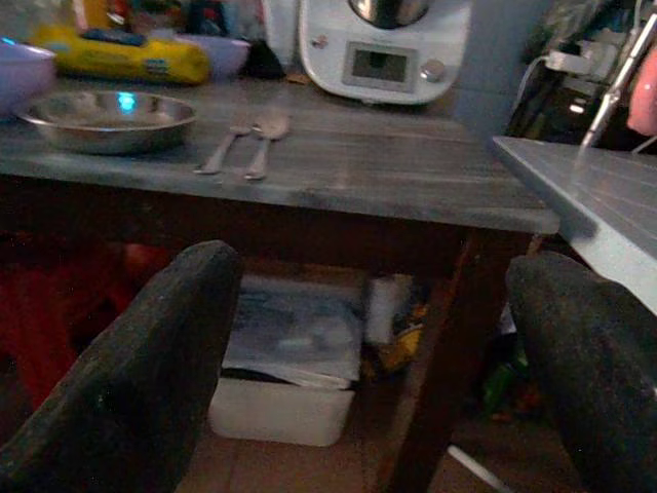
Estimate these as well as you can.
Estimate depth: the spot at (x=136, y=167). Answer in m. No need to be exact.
0.37 m

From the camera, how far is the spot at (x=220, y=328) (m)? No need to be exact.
0.09 m

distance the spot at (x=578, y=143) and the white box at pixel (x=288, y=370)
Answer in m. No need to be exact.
0.65 m

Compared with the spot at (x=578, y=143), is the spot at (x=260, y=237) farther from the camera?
No

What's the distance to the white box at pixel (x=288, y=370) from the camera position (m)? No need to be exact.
0.79 m

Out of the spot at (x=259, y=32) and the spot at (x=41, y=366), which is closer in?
The spot at (x=41, y=366)

